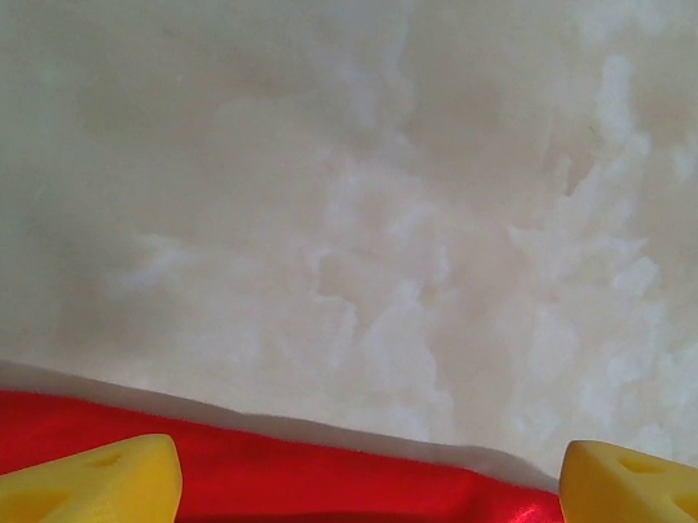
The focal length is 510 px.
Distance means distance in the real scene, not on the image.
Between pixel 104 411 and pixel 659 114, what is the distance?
0.575 ft

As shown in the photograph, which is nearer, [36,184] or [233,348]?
[36,184]

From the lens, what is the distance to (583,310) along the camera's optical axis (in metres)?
0.164

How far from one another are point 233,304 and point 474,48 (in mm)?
85

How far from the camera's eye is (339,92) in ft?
0.380

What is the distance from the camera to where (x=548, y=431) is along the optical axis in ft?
0.562

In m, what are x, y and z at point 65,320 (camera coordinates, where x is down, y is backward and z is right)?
(0.012, -0.105, -0.058)

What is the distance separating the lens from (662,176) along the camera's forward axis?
16.3cm

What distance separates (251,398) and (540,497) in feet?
0.363

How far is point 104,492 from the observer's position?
0.071 metres

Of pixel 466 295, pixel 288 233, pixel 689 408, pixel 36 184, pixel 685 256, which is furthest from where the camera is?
pixel 689 408

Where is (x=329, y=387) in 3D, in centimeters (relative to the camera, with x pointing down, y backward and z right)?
(3.3, -13.3, -0.5)

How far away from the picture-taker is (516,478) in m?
0.170

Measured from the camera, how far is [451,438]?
0.154 m

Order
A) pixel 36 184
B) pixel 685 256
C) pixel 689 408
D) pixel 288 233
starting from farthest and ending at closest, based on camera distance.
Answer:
pixel 689 408, pixel 685 256, pixel 288 233, pixel 36 184

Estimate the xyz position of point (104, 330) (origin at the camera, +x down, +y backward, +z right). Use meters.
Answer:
(0.015, -0.108, -0.052)

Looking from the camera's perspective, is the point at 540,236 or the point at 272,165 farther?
the point at 540,236

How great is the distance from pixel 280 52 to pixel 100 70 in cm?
3.5

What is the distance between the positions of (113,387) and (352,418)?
61mm

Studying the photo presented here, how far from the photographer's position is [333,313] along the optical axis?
0.128 meters

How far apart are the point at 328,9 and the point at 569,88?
0.072 meters

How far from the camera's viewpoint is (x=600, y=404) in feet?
0.586

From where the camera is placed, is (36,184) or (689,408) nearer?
(36,184)
